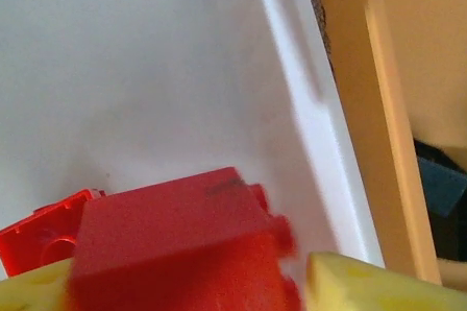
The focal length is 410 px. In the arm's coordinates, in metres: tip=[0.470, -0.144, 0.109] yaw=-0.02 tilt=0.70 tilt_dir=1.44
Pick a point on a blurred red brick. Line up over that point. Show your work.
Blurred red brick: pixel (179, 282)
Where the gripper would land: (201, 275)
Gap right in the image ≈ -0.005 m
Gap up in the image ≈ 0.001 m
Image right, in the arm's axes = (cos(yaw), sin(yaw)) = (cos(-0.02), sin(-0.02)) = (1.000, -0.020)
Image up, in the arm's axes = (-sin(yaw), cos(yaw)) = (0.020, 1.000)
Move = gap right × image right + gap up × image up = -0.005 × (1.000, -0.020) + 0.001 × (0.020, 1.000) = (-0.005, 0.001) m
Target = tip + move = (0.470, -0.144) + (-0.005, 0.001) = (0.465, -0.143) m
Length of the move = √((-0.005)² + 0.001²) = 0.005 m
Lined up to begin with (within 0.02 m)? 0.005 < 0.02, so yes
